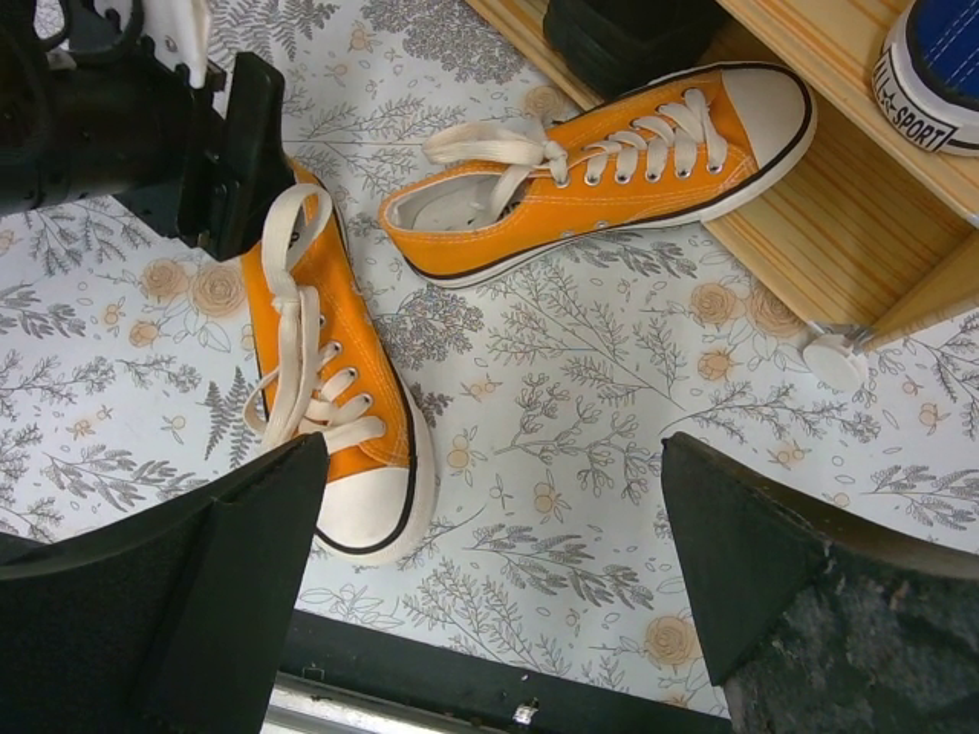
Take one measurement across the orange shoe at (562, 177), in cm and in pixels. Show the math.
Actual size ≈ 24.0 cm
Edge pixels: (384, 227), (813, 109)
Apparent size = √((813 − 384)² + (227 − 109)²) = 445 px
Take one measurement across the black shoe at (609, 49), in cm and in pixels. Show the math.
Actual size ≈ 9.0 cm
Edge pixels: (557, 49), (704, 49)
Apparent size = 704 − 557 = 147 px
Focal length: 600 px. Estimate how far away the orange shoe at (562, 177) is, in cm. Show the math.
Distance = focal length × actual size ÷ apparent size = 600 × 24.0 ÷ 445 = 32.4 cm
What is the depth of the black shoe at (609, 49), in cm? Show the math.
Distance = focal length × actual size ÷ apparent size = 600 × 9.0 ÷ 147 = 36.7 cm
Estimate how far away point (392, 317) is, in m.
0.383
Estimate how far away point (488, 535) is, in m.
0.355
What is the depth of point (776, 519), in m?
0.089
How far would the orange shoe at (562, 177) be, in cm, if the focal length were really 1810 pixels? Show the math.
Distance = focal length × actual size ÷ apparent size = 1810 × 24.0 ÷ 445 = 97.6 cm
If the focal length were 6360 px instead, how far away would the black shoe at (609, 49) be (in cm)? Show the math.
Distance = focal length × actual size ÷ apparent size = 6360 × 9.0 ÷ 147 = 389.4 cm
